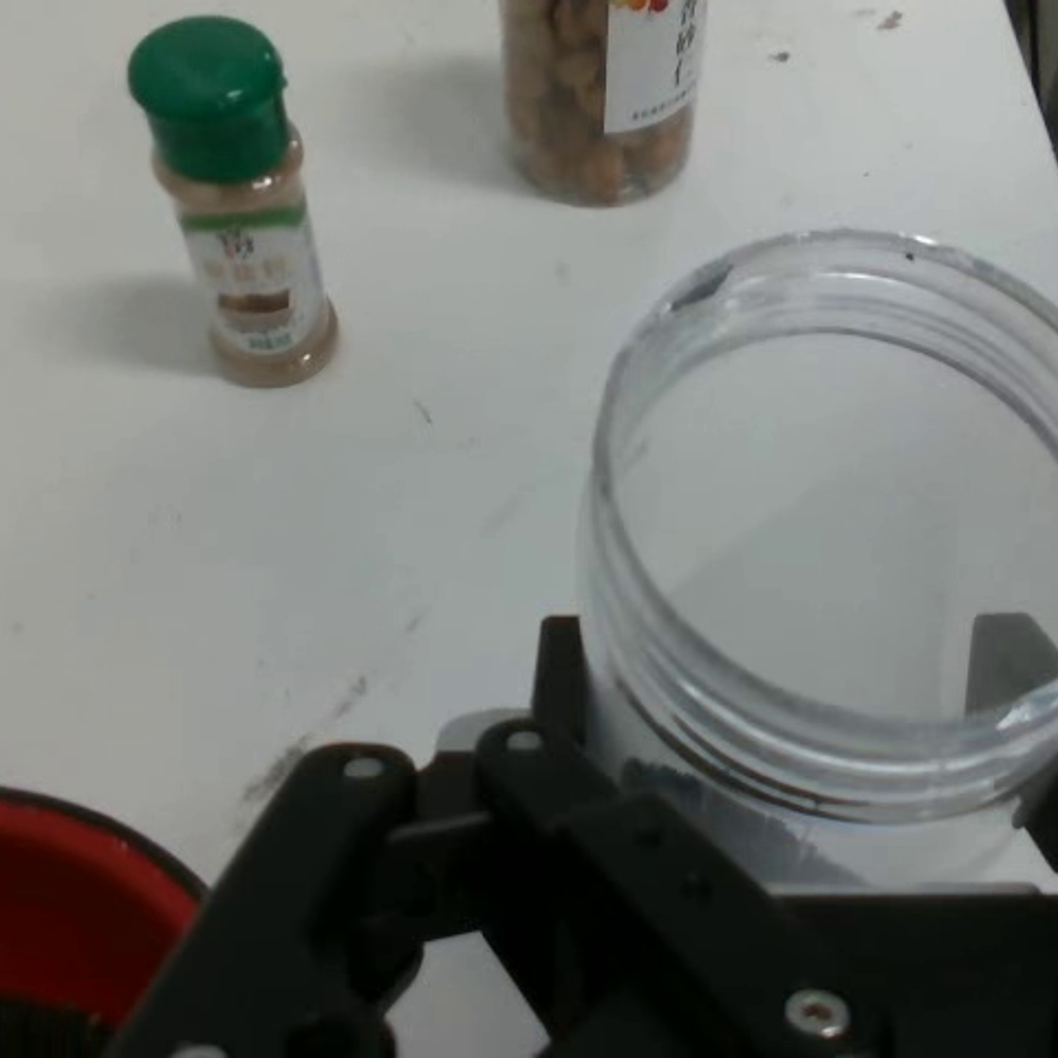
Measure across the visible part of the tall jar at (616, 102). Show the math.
Physical size ≈ 5.8 cm
Opposite edges: (508, 102), (693, 102)
Size in the image = 693 − 508 = 185 px
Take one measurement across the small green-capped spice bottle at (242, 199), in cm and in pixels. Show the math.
Physical size ≈ 3.2 cm
Opposite edges: (180, 218), (300, 182)
Size in the image = √((300 − 180)² + (218 − 182)²) = 125 px
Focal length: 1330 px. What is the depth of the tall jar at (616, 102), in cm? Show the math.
Distance = focal length × physical size / size in the image = 1330 × 5.8 / 185 = 41.7 cm
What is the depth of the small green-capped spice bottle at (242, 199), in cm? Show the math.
Distance = focal length × physical size / size in the image = 1330 × 3.2 / 125 = 34.0 cm
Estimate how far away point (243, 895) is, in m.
0.117
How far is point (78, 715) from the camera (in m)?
0.334
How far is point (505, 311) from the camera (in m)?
0.410
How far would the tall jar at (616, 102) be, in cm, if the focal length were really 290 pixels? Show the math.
Distance = focal length × physical size / size in the image = 290 × 5.8 / 185 = 9.1 cm
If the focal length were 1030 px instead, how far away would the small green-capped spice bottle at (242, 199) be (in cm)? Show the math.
Distance = focal length × physical size / size in the image = 1030 × 3.2 / 125 = 26.4 cm
